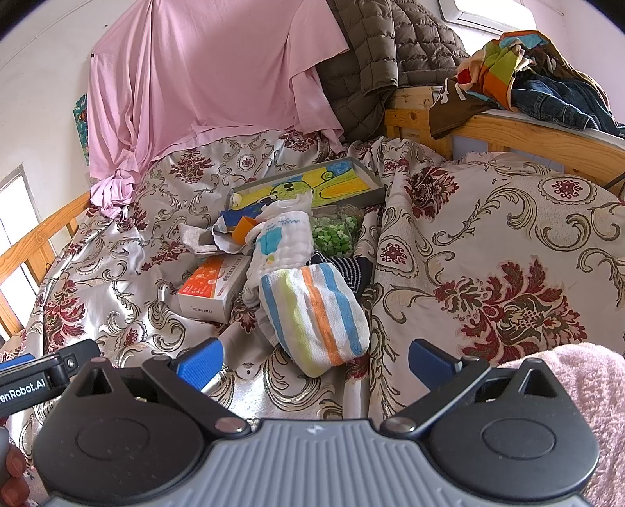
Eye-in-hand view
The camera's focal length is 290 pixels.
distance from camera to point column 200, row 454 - 0.05 meters
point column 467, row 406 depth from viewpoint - 0.06 meters
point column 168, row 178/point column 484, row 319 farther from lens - Point column 168, row 178
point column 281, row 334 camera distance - 0.29 meters
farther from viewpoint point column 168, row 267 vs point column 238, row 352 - Point column 168, row 267
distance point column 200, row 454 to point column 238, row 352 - 0.29 meters
